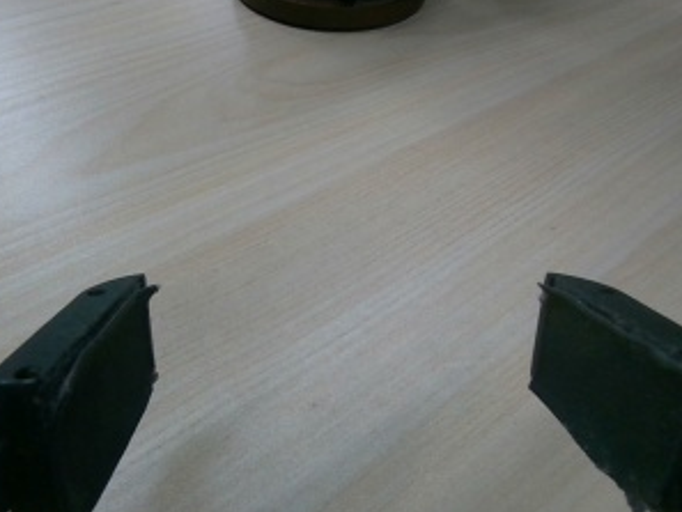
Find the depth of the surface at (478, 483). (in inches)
Somewhere near 4.6 inches.
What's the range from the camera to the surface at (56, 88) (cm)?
That's 19.7 centimetres.
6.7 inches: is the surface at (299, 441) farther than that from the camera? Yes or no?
no
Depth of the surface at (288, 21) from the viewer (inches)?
Somewhere near 9.6 inches.
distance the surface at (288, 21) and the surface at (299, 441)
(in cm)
Estimated: 20.4 centimetres.
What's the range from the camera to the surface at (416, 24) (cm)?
Roughly 26.0 centimetres.
